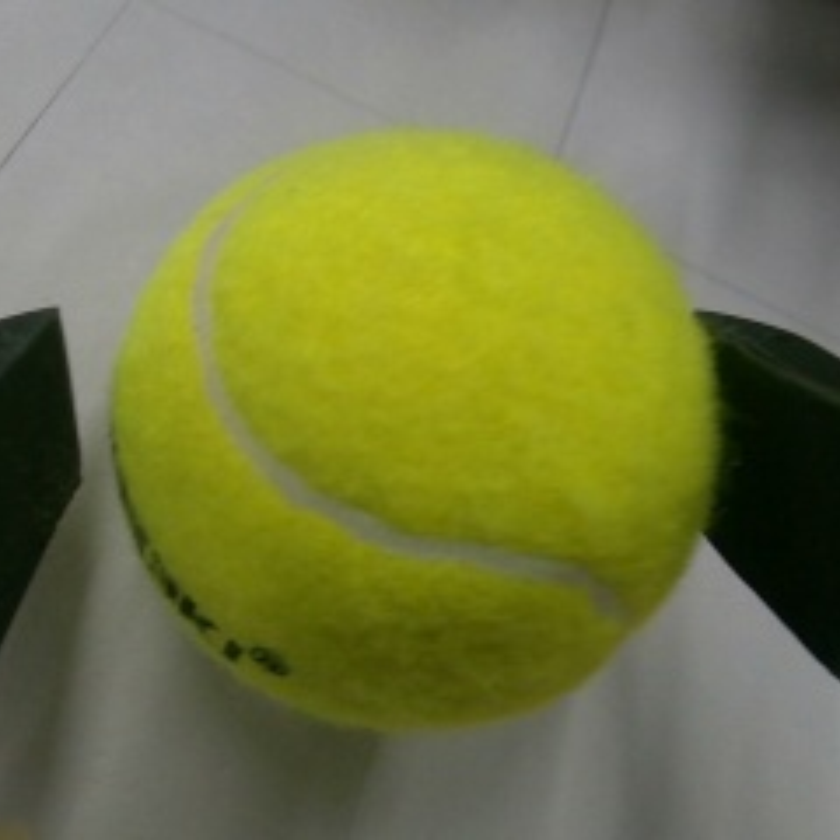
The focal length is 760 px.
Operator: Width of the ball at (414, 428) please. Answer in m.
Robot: 0.054 meters
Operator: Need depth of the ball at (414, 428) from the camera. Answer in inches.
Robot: 2.3 inches
